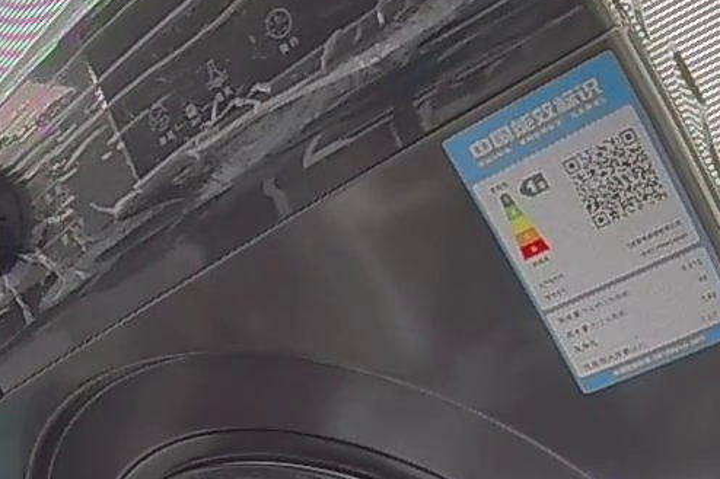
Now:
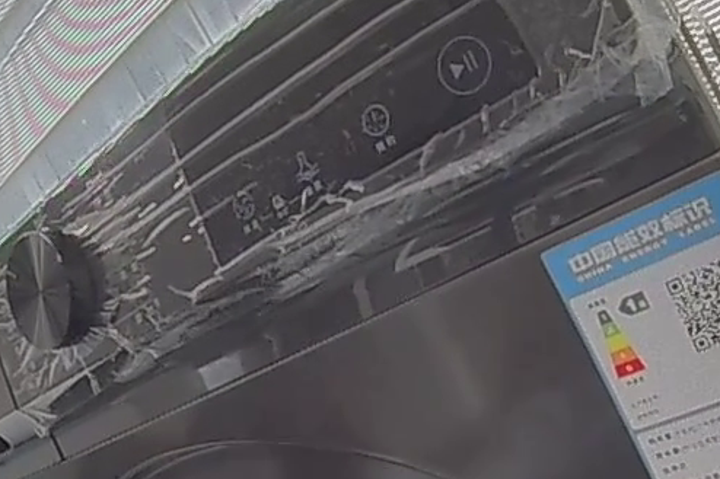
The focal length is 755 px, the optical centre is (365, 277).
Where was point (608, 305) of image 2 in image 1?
[510, 188]
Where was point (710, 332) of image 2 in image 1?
[608, 209]
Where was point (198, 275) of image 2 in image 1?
[119, 191]
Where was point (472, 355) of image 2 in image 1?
[385, 248]
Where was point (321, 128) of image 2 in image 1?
[228, 36]
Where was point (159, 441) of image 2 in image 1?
[93, 365]
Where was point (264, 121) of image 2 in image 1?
[175, 34]
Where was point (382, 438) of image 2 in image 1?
[305, 339]
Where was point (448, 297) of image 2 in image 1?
[358, 192]
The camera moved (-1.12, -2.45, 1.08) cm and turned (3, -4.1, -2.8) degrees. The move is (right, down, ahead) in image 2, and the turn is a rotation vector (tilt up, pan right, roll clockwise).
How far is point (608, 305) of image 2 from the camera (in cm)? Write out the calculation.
Match in image 1: (510, 188)
Lens distortion: small
Without the rotation = (510, 188) rotated by (-3, 4.1, 2.8) degrees = (569, 235)
Disparity in y = 235 − 305 = -70 px
Pixels from centre = 235 − 277 = -42 px
Depth = (focal length × move down − pixels from centre × move ahead) ÷ disparity = (755 × (-2.45) − (-42) × 1.08) ÷ (-70) = (-1849.75 − (-45.36)) ÷ (-70) = -1804.39 ÷ (-70) = 25.8 cm
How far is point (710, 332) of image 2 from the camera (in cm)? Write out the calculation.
Match in image 1: (608, 209)
Lens distortion: too large to triangulate
Depth by eye ≈ 23.8 cm
